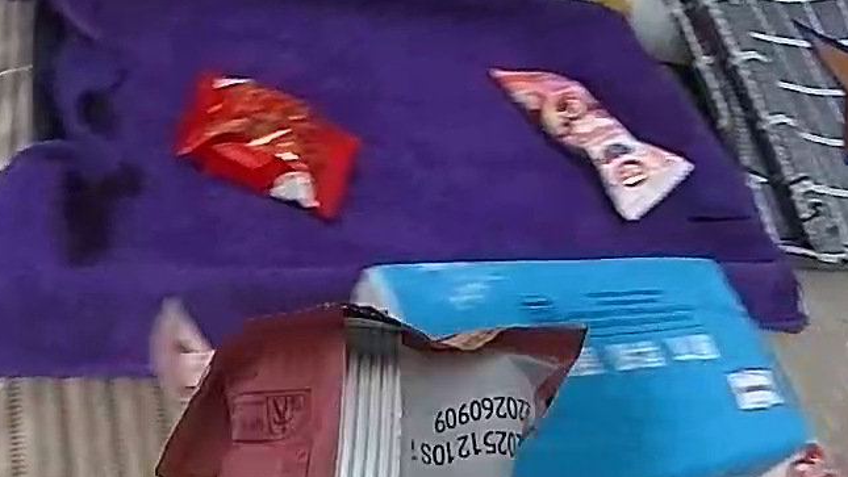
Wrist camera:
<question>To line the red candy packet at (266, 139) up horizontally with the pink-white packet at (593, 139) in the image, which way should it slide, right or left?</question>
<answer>right</answer>
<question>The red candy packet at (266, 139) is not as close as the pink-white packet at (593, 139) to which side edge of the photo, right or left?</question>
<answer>right</answer>
